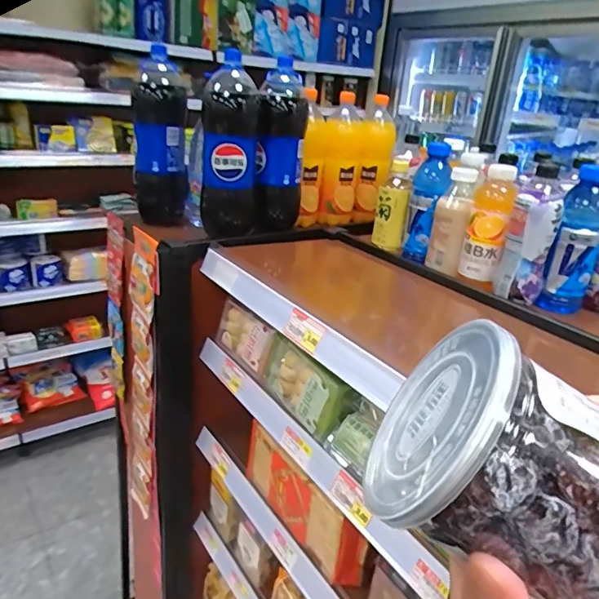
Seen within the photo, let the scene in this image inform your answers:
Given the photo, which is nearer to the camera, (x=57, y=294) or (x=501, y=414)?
(x=501, y=414)

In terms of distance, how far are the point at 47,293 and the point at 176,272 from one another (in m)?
1.306

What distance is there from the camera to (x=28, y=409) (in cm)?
215.3

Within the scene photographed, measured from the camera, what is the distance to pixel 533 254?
692mm

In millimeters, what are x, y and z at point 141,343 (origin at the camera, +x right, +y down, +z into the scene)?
(-284, 80, 889)

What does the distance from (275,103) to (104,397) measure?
6.134 feet

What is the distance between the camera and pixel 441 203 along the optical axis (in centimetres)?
80.4

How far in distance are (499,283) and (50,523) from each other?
189.9 cm

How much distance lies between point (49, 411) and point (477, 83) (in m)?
2.584

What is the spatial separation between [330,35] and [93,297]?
1.657 m

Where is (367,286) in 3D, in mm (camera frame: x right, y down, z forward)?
(161, -32, 1167)

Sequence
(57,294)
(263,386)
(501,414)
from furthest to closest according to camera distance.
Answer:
1. (57,294)
2. (263,386)
3. (501,414)

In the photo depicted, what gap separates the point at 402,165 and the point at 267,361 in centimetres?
43.9

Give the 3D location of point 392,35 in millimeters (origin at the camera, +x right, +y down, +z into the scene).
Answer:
(481, -1360, 2546)

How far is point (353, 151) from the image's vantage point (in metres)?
1.076

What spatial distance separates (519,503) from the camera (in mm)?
159

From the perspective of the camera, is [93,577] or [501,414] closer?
[501,414]

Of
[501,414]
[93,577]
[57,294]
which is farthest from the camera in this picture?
[57,294]

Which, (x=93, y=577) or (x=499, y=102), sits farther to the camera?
(x=499, y=102)

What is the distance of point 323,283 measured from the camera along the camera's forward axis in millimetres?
1123

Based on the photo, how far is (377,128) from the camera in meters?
1.080

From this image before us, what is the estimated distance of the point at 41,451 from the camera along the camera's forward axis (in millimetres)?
2167

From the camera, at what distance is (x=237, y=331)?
86.5cm
